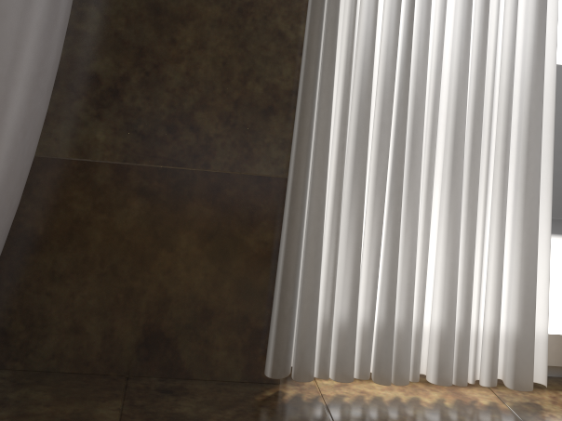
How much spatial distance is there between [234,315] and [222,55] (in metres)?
0.46

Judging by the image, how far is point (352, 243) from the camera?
1479mm

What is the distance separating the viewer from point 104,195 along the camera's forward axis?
4.83 feet

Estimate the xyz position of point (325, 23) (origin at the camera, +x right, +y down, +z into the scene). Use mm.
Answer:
(80, -327, 1427)

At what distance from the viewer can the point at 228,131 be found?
1480 mm

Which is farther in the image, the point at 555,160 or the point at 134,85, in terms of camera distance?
the point at 555,160

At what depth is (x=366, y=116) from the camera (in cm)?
145

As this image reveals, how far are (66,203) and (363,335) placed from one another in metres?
0.57

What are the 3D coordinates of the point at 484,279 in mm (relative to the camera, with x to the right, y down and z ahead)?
(375, 121, 1576)

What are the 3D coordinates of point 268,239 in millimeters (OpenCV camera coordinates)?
(-22, 48, 1521)

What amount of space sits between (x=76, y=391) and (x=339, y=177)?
0.55m

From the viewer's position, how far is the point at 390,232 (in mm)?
1493

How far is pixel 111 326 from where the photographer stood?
4.96 feet

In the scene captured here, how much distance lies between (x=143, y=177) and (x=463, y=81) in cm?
60

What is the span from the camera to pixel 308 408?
147cm

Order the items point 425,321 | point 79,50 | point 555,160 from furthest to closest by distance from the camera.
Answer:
point 555,160 → point 425,321 → point 79,50

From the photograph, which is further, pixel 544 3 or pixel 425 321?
pixel 425 321

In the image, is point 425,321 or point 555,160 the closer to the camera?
point 425,321

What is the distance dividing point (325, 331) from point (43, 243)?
1.67ft

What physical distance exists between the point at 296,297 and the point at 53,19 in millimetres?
651

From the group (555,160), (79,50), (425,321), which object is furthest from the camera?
(555,160)

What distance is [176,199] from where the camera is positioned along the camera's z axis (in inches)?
58.6

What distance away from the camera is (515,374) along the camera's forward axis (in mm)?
1548
